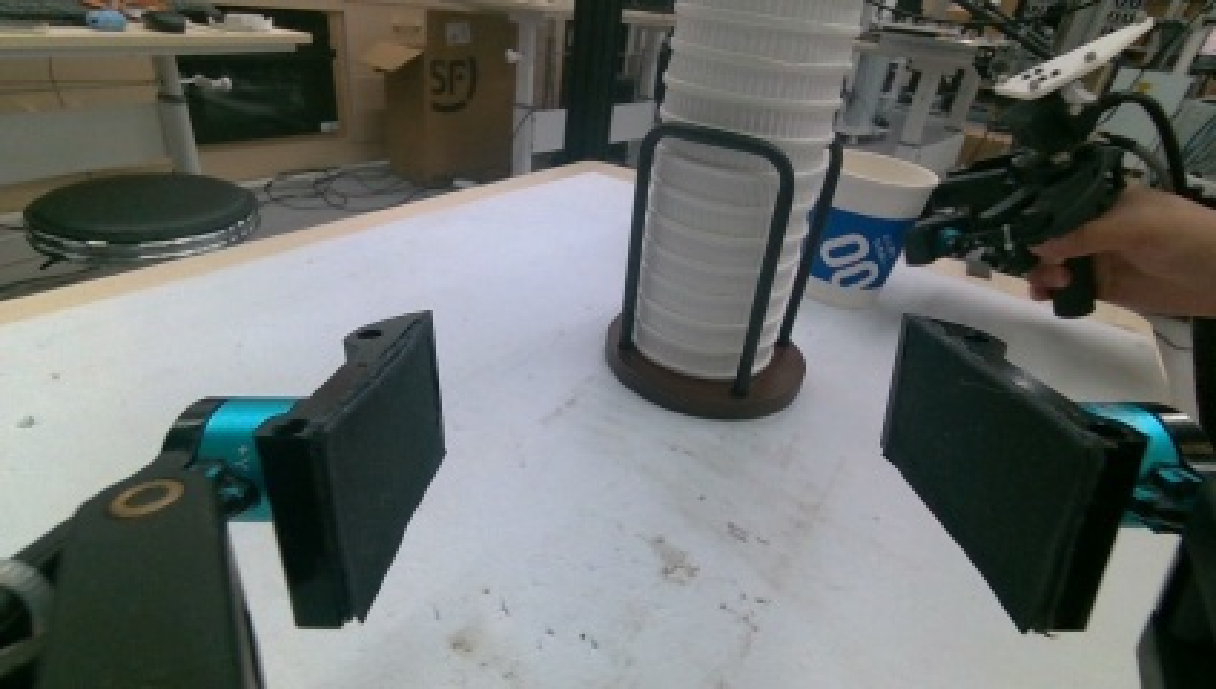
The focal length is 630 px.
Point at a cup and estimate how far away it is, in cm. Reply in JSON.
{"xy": [884, 188], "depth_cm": 37.9}
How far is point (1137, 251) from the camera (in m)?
0.36
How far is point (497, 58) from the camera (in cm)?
248.1
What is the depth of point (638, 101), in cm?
277.4
